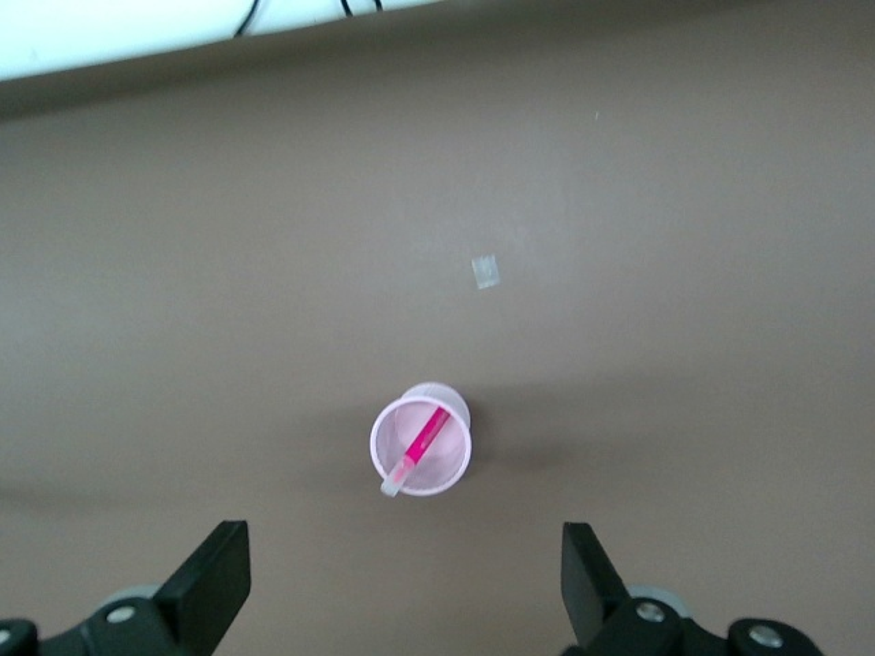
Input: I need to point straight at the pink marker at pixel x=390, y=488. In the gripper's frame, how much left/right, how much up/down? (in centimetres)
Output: Move 3.7 cm to the left and 10.4 cm down.
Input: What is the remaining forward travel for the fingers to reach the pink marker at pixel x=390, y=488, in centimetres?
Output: 30.5 cm along the approach axis.
